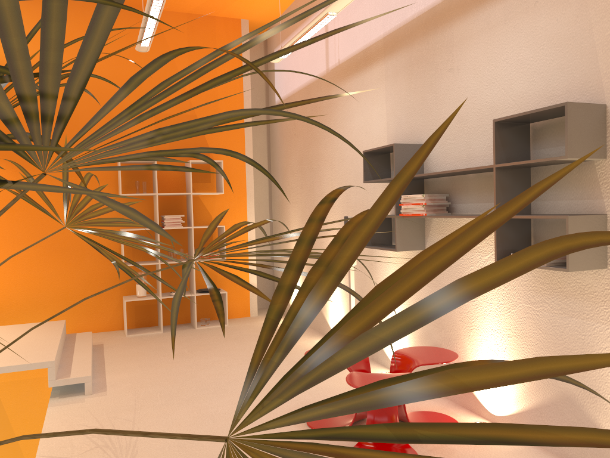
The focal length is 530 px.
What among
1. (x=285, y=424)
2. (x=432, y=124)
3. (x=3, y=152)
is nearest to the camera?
(x=285, y=424)

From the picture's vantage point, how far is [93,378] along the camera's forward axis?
4.47 meters

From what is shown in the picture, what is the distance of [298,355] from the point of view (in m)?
5.01

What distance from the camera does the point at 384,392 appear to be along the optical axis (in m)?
0.62

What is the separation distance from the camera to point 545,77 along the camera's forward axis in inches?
113

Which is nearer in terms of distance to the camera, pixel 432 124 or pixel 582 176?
pixel 582 176

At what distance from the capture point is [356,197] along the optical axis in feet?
16.3

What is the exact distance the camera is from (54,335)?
4.82 metres

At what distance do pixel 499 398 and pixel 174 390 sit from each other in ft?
7.84

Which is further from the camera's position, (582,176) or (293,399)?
(293,399)

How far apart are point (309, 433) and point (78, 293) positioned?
613 centimetres

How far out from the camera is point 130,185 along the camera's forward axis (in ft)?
20.8

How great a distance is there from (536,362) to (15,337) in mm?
5120

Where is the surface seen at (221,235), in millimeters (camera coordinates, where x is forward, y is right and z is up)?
(1585, -249, -21)

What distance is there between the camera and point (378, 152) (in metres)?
4.33

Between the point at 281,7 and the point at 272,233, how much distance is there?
2978mm

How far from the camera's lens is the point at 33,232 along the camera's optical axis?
596 cm

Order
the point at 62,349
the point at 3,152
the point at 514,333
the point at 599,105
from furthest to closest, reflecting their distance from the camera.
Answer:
the point at 3,152 > the point at 62,349 > the point at 514,333 > the point at 599,105

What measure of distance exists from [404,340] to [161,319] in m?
3.09

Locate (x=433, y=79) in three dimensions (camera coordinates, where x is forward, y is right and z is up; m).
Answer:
(3.78, 0.92, 1.07)

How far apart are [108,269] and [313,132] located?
2.90 meters

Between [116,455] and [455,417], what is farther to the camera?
[455,417]

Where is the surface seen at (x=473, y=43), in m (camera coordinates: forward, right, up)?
(3.38, 1.08, 1.19)
